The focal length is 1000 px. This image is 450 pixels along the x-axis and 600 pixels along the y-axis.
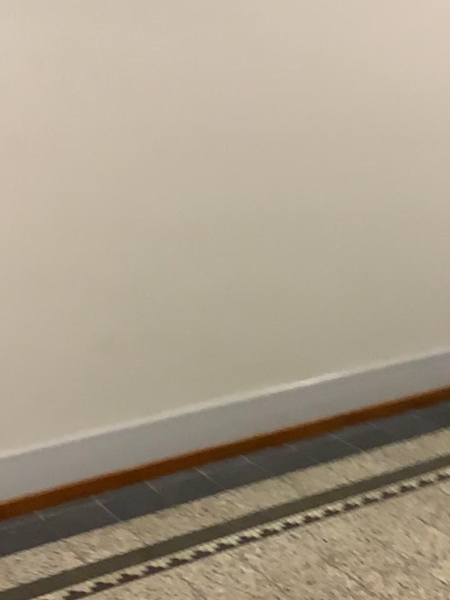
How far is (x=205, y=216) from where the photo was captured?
363cm

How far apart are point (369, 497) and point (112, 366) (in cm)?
101

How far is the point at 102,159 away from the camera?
134 inches

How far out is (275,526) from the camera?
3.18 meters

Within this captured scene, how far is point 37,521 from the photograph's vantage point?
331cm

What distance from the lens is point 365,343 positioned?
410cm

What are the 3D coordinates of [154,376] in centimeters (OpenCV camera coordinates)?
(-26, 28, 365)

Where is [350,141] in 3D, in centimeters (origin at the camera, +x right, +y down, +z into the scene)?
(49, -62, 388)

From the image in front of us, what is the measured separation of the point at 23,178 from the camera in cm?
327

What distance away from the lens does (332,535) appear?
10.1 feet

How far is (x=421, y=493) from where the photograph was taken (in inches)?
132

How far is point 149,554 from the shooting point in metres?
3.04

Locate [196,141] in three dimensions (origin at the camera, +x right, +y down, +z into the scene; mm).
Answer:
(-99, -559, 3555)
